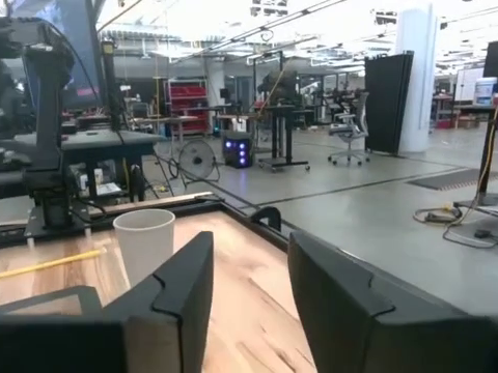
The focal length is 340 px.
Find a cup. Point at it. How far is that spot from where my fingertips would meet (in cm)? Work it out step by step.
Where the fingertips would meet: pixel (252, 244), depth ≈ 10.9 cm
Cup: pixel (144, 244), depth ≈ 42.5 cm
Forward = object depth - fingertip depth = 42.5 - 10.9 = 31.6 cm
Right of the fingertips ≈ -10.5 cm
Down from the fingertips ≈ 5.3 cm
Straight-line distance = √(forward² + right² + down²) = √(31.6² + (-10.5)² + 5.3²) = 33.7 cm
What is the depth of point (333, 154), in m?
5.281
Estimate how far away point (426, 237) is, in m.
2.552
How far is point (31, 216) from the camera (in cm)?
74.0
